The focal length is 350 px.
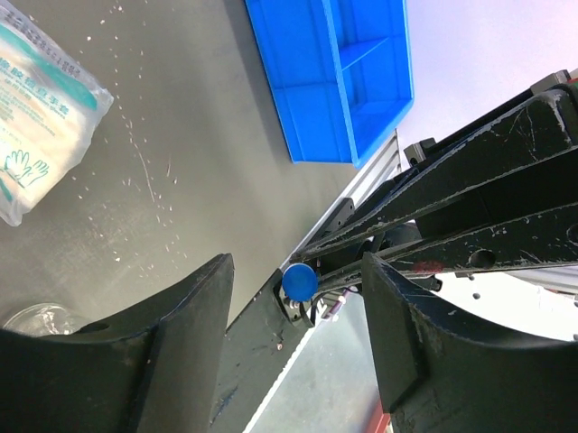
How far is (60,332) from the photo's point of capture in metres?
0.228

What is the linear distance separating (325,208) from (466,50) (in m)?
0.320

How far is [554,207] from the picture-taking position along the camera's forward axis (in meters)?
0.131

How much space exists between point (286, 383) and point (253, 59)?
15.02 inches

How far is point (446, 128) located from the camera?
60.9cm

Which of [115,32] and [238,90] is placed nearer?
[115,32]

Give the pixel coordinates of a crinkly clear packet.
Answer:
(45, 99)

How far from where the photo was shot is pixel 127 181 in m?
0.255

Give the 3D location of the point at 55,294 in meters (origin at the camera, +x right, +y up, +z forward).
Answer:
(-0.153, -0.050, 0.224)

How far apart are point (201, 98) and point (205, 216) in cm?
10.2

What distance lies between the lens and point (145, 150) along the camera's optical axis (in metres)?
0.264

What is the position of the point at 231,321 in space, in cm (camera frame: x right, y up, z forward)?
(-6.3, -10.7, 35.9)

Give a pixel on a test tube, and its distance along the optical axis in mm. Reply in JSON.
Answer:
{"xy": [300, 281], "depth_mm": 130}

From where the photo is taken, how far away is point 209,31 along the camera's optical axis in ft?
0.987

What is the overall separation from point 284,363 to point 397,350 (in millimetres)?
373

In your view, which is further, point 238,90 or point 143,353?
point 238,90

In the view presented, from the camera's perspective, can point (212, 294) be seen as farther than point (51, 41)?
No

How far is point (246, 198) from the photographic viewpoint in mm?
359

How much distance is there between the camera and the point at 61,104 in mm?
188
